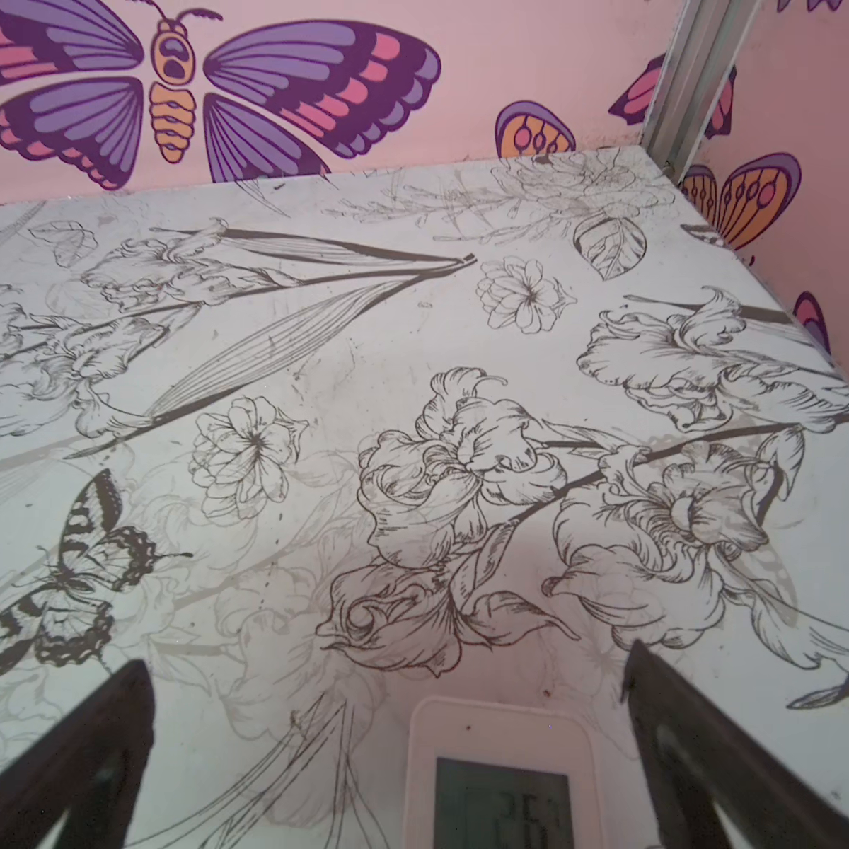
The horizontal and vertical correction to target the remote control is thirty-four millimetres right and sixty-three millimetres down.
